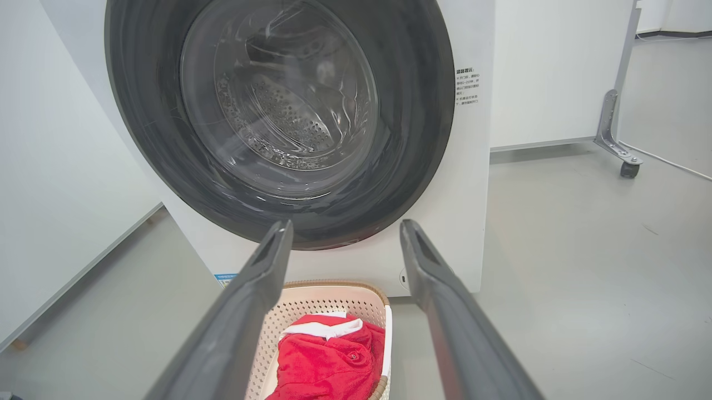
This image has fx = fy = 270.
Operator: What's the range from the camera to the spot at (x=555, y=60), in centimeters? Tell me briefly.
Robot: Looks like 79.2 centimetres.
Operator: What's the range from the camera to the spot at (x=258, y=207), in centimeters? Tell me briefly.
Robot: Looks like 47.9 centimetres.
Operator: What's the range from the camera to the spot at (x=171, y=26), in centimeters? Tell me briefly.
Robot: Looks like 34.0 centimetres.
Operator: What's the range from the camera to the spot at (x=519, y=319), in centimeters? Tell me briefly.
Robot: Looks like 51.6 centimetres.
Operator: What's the range from the camera to the spot at (x=174, y=332), in centimeters? Tell me briefly.
Robot: Looks like 70.2 centimetres.
Operator: What's the range from the camera to the spot at (x=553, y=115), in centimeters? Tell me briefly.
Robot: Looks like 88.1 centimetres.
Operator: Distance of the spot at (x=532, y=160) from the lens, in centimeters? Tell me briefly.
Robot: 100.9 centimetres or so.
